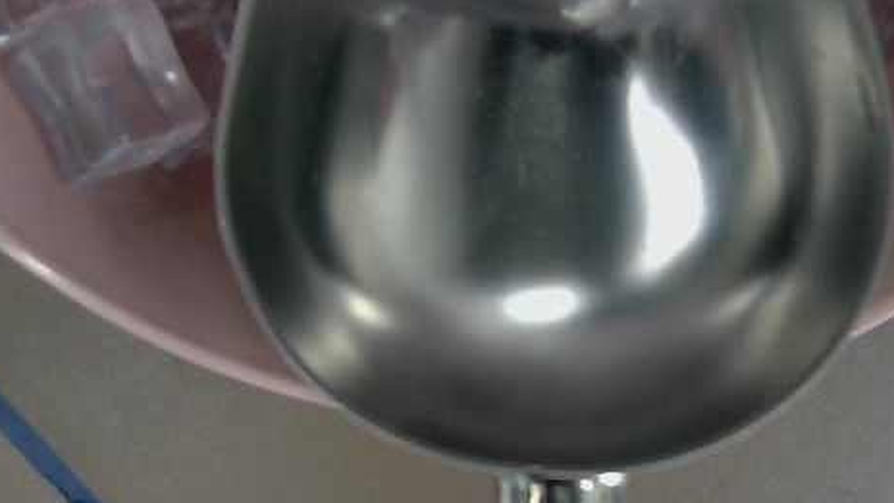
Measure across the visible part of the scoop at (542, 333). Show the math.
True size ≈ 8.8 cm
Edge pixels: (270, 333), (846, 333)
Size in pixels = 846 − 270 = 576 px
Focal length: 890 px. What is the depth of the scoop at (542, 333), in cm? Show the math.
Depth = focal length × true size / size in pixels = 890 × 8.8 / 576 = 13.6 cm
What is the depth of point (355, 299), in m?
0.127
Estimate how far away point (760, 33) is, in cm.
13.6
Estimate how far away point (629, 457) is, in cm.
12.6
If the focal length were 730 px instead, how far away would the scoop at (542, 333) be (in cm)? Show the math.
Depth = focal length × true size / size in pixels = 730 × 8.8 / 576 = 11.2 cm
